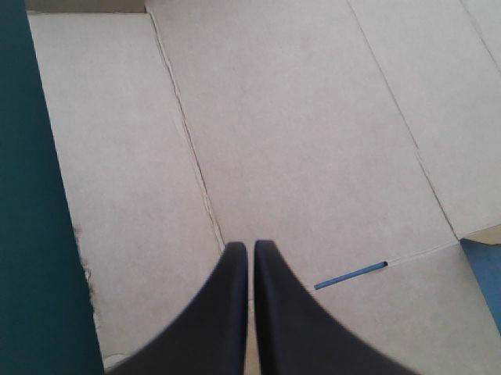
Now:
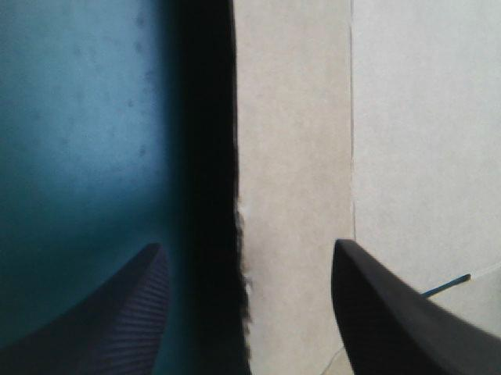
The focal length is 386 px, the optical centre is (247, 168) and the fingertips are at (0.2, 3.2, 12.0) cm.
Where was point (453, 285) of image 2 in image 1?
[361, 274]
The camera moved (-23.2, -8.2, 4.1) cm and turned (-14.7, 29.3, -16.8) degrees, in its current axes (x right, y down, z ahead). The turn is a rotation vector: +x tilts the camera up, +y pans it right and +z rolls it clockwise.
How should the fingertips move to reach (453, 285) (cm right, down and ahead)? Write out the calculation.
Match in image 1: (361, 274)
Lens distortion: small
Without the rotation = (361, 274) rotated by (14.7, -29.3, 16.8) degrees = (140, 170)
Shift in x = 140 - 453 = -313 px
Pixels from centre = 140 - 247 = -107 px
Depth = (focal length * move right - pixels from centre * move ahead) / shift = (386 * (-23.2) - (-107) * 4.1) / (-313) = (-8955.2 - (-438.7)) / (-313) = -8516.5 / (-313) = 27.2 cm
Right of the camera ≈ 14.3 cm
Down from the camera ≈ 8.2 cm
Offset = (right, down, depth) - fingertips = (14.3, 8.2, 27.2) - (0.2, 3.2, 12.0) = (14.1, 5.0, 15.2) cm
Would closing now pinch that exact spot? no
